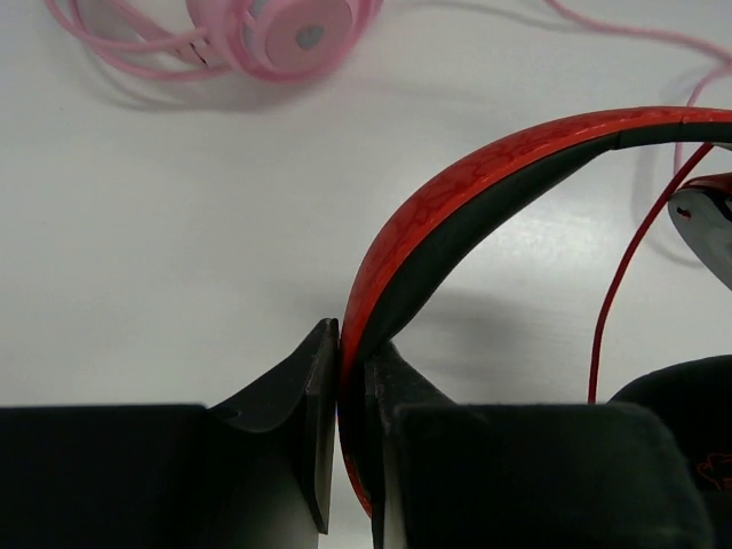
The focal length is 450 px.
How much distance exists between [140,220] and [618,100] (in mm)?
335

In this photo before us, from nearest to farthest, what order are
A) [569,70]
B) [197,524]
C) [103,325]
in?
[197,524], [103,325], [569,70]

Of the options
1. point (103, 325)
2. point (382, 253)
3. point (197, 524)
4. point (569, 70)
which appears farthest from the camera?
point (569, 70)

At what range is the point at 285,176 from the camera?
0.296 metres

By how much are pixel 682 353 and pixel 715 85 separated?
191mm

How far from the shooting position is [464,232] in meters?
0.108

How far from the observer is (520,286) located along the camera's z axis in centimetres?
29.5

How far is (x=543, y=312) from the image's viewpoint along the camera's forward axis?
0.294 metres

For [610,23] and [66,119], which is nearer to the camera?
[66,119]

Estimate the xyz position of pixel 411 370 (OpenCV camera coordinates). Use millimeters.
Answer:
(9, 20, 99)

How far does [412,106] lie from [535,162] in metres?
0.219

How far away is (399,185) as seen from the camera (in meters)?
0.298

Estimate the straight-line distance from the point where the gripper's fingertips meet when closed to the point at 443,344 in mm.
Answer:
153

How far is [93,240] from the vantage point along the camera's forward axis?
28.7cm

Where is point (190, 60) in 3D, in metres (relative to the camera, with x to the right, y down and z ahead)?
(-0.106, -0.131, 0.263)

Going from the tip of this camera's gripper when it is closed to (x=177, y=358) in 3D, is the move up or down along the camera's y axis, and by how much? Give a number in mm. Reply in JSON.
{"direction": "down", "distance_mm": 33}

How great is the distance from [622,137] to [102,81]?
1.056 ft

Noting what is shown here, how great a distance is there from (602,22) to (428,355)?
0.869ft

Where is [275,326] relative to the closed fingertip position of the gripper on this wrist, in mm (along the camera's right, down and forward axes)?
(-55, 13, 138)

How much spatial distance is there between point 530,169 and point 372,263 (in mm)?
44

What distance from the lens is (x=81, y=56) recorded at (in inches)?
11.70

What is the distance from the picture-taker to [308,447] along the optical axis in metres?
0.071

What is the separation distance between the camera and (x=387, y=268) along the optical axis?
108 millimetres

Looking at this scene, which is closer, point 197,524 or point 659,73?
point 197,524

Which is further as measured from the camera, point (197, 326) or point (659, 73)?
point (659, 73)

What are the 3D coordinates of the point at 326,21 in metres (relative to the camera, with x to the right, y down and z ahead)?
(-0.024, -0.143, 0.245)

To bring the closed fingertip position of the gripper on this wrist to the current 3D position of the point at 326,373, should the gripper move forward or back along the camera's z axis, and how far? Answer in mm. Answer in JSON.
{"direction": "back", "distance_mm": 50}
